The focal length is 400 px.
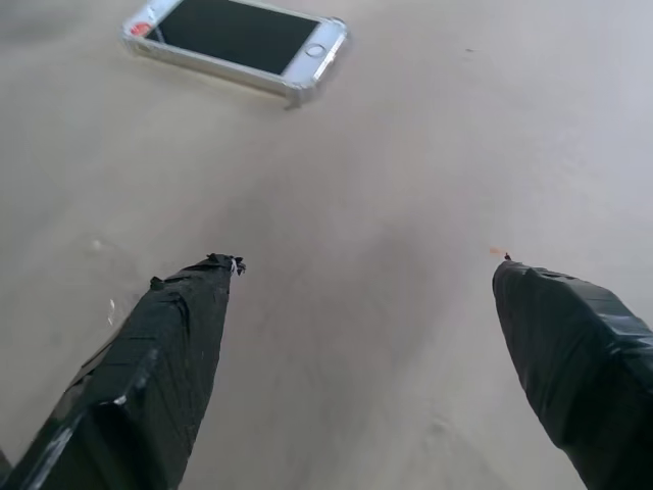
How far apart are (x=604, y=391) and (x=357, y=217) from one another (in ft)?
0.351

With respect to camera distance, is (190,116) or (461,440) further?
(190,116)

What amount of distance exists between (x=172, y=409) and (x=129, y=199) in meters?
0.123

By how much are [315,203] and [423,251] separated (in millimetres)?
46

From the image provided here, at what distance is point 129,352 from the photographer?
6.0 centimetres

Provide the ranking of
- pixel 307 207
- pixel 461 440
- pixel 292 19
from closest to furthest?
pixel 461 440 < pixel 307 207 < pixel 292 19

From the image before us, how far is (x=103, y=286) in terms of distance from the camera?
0.146 m

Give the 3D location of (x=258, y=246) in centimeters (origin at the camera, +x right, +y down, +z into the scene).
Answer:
(-2.4, 0.1, 15.2)

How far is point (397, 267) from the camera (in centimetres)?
14.7

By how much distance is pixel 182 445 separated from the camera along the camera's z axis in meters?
0.070

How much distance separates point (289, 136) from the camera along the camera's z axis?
0.184 m

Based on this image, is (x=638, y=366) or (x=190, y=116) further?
(x=190, y=116)

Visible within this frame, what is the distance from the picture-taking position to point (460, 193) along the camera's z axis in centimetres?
16.3

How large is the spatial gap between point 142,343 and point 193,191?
0.376 ft

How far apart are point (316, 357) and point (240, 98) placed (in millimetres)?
135

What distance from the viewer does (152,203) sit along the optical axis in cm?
16.4

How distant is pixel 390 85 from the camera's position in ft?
0.648

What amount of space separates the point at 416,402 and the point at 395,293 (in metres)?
0.037

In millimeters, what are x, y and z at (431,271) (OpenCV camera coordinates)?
(40, 10, 146)

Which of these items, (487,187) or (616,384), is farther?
(487,187)

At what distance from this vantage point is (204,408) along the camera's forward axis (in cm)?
8.1

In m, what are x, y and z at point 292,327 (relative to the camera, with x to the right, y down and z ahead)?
(-0.010, 0.028, 0.135)

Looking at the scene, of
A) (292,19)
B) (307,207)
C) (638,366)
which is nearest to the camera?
(638,366)
